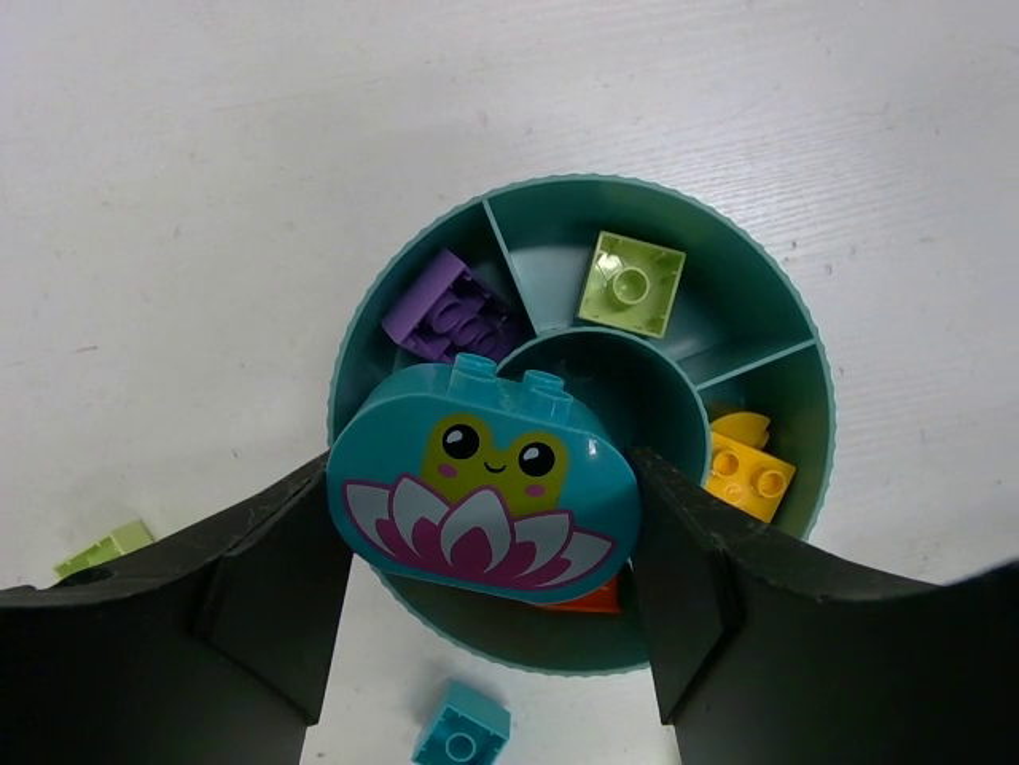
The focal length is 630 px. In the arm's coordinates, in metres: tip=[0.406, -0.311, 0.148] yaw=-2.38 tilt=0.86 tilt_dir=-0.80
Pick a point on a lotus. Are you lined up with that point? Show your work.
Lotus: at (468, 541)
Going straight down, the gripper lands at: (489, 459)
Error right in the image ≈ -0.003 m
Error up in the image ≈ -0.013 m
Image right, in the arm's axes = (cos(yaw), sin(yaw)) = (cos(-2.38), sin(-2.38)) = (-0.724, -0.690)
Image up, in the arm's axes = (-sin(yaw), cos(yaw)) = (0.690, -0.724)
Move = error right · image right + error up · image up = -0.003 · (-0.724, -0.690) + (-0.013) · (0.690, -0.724) = (-0.007, 0.011) m
Goal = tip + move = (0.406, -0.311) + (-0.007, 0.011) = (0.399, -0.300) m
Distance to move = √((-0.007)² + 0.011²) = 0.013 m
Lined up (within 0.02 m)? 0.013 < 0.02, so yes
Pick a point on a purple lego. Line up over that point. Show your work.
Purple lego: at (448, 314)
Going straight down, the gripper lands at: (489, 459)
Error right in the image ≈ -0.016 m
Error up in the image ≈ 0.040 m
Image right, in the arm's axes = (cos(yaw), sin(yaw)) = (cos(-2.38), sin(-2.38)) = (-0.724, -0.690)
Image up, in the arm's axes = (-sin(yaw), cos(yaw)) = (0.690, -0.724)
Move = error right · image right + error up · image up = -0.016 · (-0.724, -0.690) + 0.040 · (0.690, -0.724) = (0.039, -0.018) m
Goal = tip + move = (0.406, -0.311) + (0.039, -0.018) = (0.445, -0.329) m
Distance to move = √(0.039² + (-0.018)²) = 0.043 m
Lined up before the move (within 0.02 m)? 0.043 ≥ 0.02, so no
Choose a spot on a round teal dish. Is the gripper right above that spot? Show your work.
Round teal dish: at (712, 330)
Going straight down, the gripper lands at: (489, 459)
Error right in the image ≈ 0.080 m
Error up in the image ≈ 0.037 m
Image right, in the arm's axes = (cos(yaw), sin(yaw)) = (cos(-2.38), sin(-2.38)) = (-0.724, -0.690)
Image up, in the arm's axes = (-sin(yaw), cos(yaw)) = (0.690, -0.724)
Move = error right · image right + error up · image up = 0.080 · (-0.724, -0.690) + 0.037 · (0.690, -0.724) = (-0.032, -0.082) m
Goal = tip + move = (0.406, -0.311) + (-0.032, -0.082) = (0.374, -0.393) m
Distance to move = √((-0.032)² + (-0.082)²) = 0.088 m
Lined up (within 0.02 m)? 0.088 ≥ 0.02, so no
